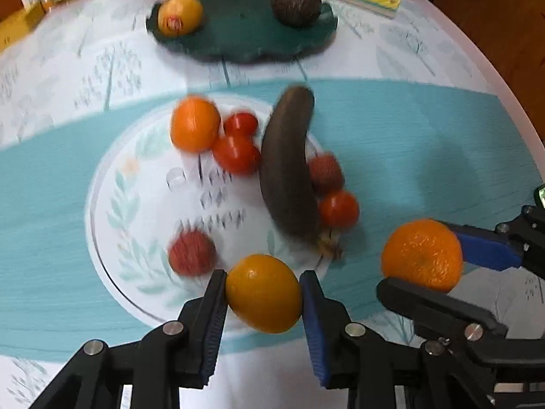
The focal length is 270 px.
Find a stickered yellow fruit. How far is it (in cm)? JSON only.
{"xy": [179, 14], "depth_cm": 23.1}
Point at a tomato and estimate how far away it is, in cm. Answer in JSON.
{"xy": [339, 209], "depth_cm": 17.6}
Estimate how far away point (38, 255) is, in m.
0.17
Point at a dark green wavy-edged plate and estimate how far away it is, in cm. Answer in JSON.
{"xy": [243, 42], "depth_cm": 26.1}
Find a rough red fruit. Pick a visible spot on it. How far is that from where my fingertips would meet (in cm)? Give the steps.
Where the fingertips would meet: at (258, 280), depth ≈ 13.1 cm
Rough red fruit: at (325, 173), depth ≈ 18.1 cm
Forward = object depth - fingertip depth = 18.1 - 13.1 = 5.0 cm
Right of the fingertips ≈ 4.6 cm
Down from the fingertips ≈ -6.1 cm
Distance = √(forward² + right² + down²) = √(5.0² + 4.6² + (-6.1)²) = 9.1 cm
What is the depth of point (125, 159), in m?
0.20
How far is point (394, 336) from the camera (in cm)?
16.8
